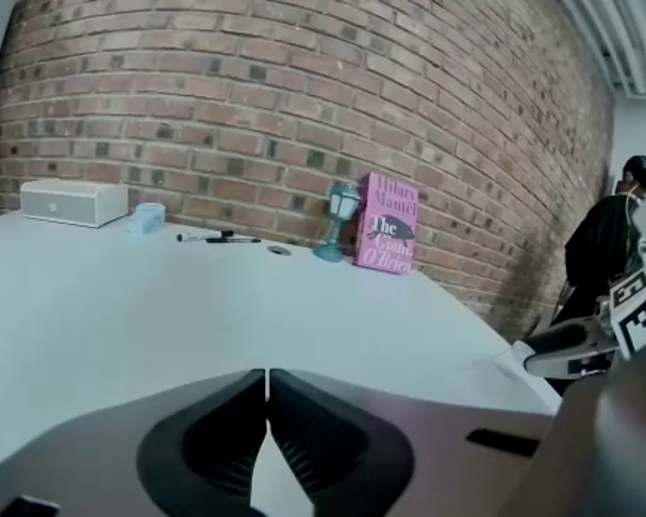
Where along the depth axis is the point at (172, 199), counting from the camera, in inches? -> The estimated depth of the point at (172, 199) from the camera is 18.1 in.
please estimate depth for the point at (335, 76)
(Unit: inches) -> From where the picture was taken, the point at (335, 76) is about 18.7 in away.
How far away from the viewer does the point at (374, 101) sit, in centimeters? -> The point at (374, 101) has a depth from the camera of 52.4 cm.
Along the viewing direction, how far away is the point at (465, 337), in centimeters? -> Seen from the camera, the point at (465, 337) lies at a depth of 39.3 cm.
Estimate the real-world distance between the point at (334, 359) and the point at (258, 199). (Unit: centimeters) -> The distance separating the point at (334, 359) and the point at (258, 199) is roughly 42.7 cm.
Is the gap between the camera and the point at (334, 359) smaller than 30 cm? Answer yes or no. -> Yes.
